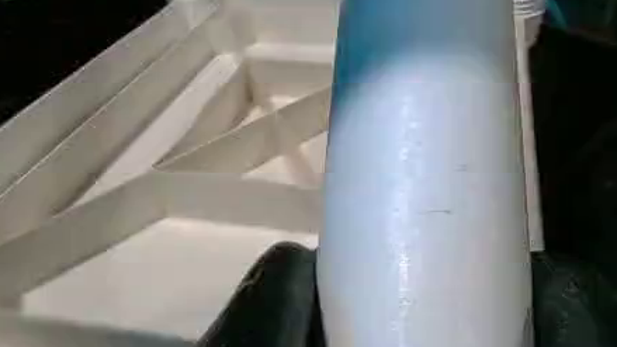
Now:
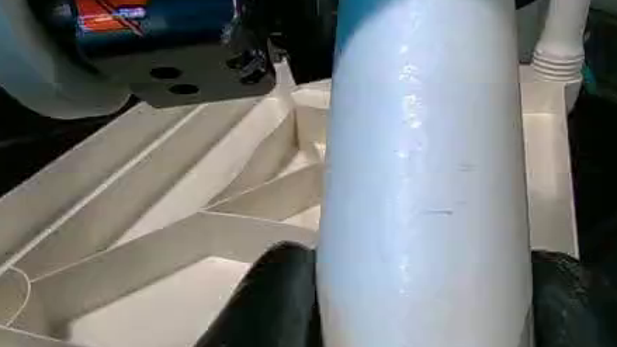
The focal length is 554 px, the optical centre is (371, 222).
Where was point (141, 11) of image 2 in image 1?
moved
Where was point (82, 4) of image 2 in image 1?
moved
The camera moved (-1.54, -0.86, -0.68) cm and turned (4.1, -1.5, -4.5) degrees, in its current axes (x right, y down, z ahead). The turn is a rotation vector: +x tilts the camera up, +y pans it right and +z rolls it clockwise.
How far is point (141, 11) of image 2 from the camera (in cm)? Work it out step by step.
Match in image 1: it moved, so can't triangulate
Depth by eye ≈ 12.2 cm
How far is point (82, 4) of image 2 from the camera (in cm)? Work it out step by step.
Match in image 1: it moved, so can't triangulate
Depth by eye ≈ 12.1 cm
